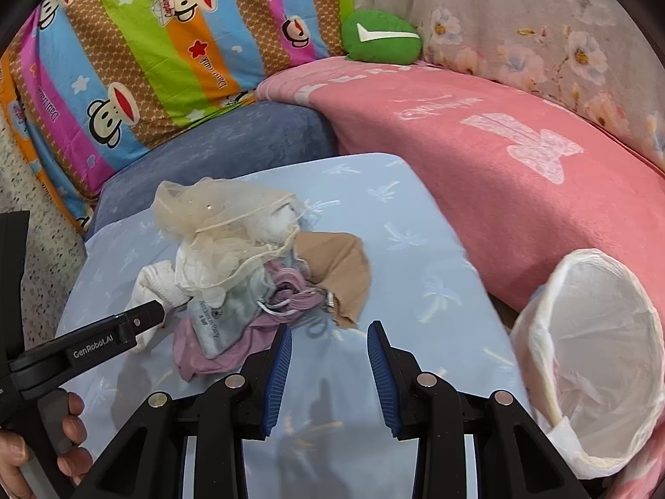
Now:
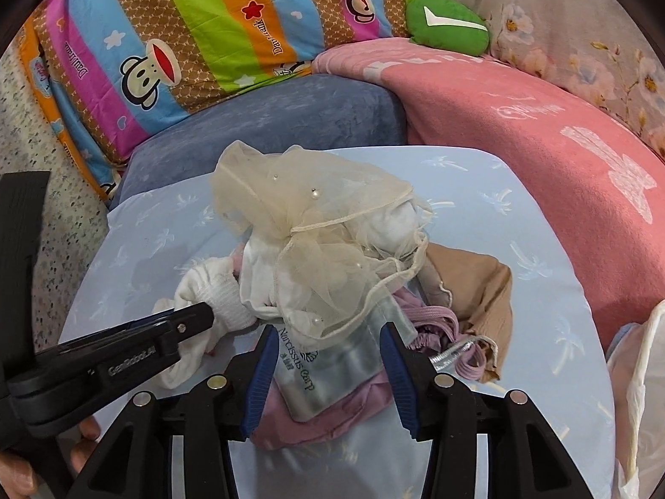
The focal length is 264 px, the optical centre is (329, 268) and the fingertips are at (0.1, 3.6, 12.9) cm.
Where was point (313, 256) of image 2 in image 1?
[208, 245]
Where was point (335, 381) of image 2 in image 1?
[230, 329]
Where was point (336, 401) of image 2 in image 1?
[231, 342]
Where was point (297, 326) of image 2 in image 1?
[206, 295]
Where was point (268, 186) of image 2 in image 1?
[181, 207]
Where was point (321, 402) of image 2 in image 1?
[223, 344]
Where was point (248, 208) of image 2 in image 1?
[172, 223]
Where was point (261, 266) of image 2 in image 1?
[188, 260]
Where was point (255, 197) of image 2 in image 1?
[172, 214]
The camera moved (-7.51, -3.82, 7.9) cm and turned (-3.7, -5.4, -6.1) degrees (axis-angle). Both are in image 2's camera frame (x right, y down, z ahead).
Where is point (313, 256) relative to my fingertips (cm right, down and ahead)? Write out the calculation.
Same point in image 1: (208, 245)
Lens distortion: too large to triangulate
Estimated depth: about 14.5 cm
Right of the camera = (x - centre x) * depth / focal length = (313 - 329) * 14.5 / 264 = -0.9 cm
Down from the camera = (y - centre y) * depth / focal length = (256 - 268) * 14.5 / 264 = -0.7 cm
Offset = (right, down, depth) - fingertips = (-0.9, -0.7, 14.5) - (0.1, 3.6, 12.9) = (-1.0, -4.3, 1.6) cm
Would the fingertips close on that exact spot? no
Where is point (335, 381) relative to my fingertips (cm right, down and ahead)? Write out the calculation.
Same point in image 1: (230, 329)
Lens distortion: too large to triangulate
Estimated depth: about 15.3 cm
Right of the camera: about 0.4 cm
Down from the camera: about 7.0 cm
Offset = (right, down, depth) - fingertips = (0.4, 7.0, 15.3) - (0.1, 3.6, 12.9) = (0.3, 3.4, 2.4) cm
Would the fingertips close on that exact spot? no
